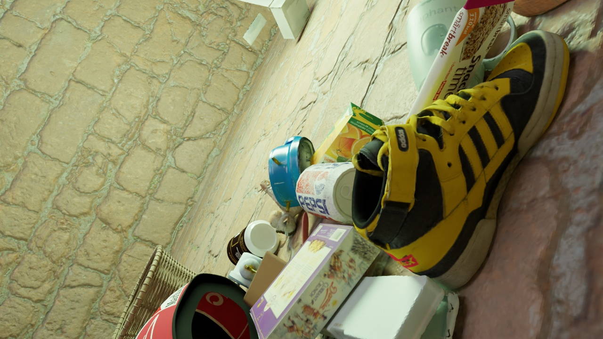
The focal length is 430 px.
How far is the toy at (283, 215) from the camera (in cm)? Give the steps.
Edges: (259, 184), (298, 215)
Physical span across the line of sight ≈ 9.2 cm
Span in pixels = sqrt((298 - 259)^2 + (215 - 184)^2) = 50 px
Depth = focal length * physical span / span in pixels = 430 * 9.2 / 50 = 79.1 cm
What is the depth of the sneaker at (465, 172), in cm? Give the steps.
Edges: (534, 30), (414, 274)
Physical span across the line of sight ≈ 22.7 cm
Span in pixels = sqrt((534 - 414)^2 + (274 - 30)^2) = 272 px
Depth = focal length * physical span / span in pixels = 430 * 22.7 / 272 = 35.9 cm
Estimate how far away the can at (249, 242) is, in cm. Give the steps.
Edges: (226, 250), (277, 236)
Physical span across the line of sight ≈ 10.5 cm
Span in pixels = sqrt((277 - 226)^2 + (250 - 236)^2) = 53 px
Depth = focal length * physical span / span in pixels = 430 * 10.5 / 53 = 85.2 cm
